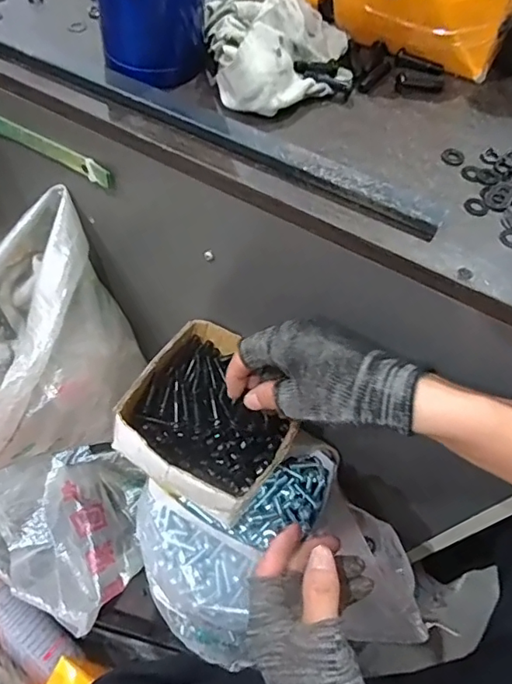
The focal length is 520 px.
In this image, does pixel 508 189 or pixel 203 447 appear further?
pixel 203 447

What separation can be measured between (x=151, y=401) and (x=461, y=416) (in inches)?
10.29

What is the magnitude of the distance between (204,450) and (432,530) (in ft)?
0.905

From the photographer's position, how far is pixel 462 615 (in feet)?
2.396

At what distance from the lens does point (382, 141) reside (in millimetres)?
396

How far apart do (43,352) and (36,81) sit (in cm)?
22.3

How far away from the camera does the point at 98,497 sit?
2.321 ft

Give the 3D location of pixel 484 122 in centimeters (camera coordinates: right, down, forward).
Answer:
(17.2, -16.6, 42.0)

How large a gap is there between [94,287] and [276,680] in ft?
1.190

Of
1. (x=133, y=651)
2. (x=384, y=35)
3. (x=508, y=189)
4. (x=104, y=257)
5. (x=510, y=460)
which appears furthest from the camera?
(x=133, y=651)

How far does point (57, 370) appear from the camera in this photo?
1.608 ft

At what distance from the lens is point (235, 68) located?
370 millimetres

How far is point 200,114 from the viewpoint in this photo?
37.4 cm

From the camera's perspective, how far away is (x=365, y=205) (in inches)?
13.86

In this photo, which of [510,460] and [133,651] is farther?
[133,651]

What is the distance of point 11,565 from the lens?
26.21 inches

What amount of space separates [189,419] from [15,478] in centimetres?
38.6

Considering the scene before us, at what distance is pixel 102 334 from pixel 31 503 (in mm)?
360

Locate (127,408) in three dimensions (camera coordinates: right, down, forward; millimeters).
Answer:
(-109, 56, 428)

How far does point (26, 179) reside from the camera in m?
0.486

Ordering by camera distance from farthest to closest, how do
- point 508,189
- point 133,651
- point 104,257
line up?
point 133,651 > point 104,257 > point 508,189

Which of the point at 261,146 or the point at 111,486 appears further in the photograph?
the point at 111,486

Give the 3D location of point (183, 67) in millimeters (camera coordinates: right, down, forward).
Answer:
(-57, -211, 405)
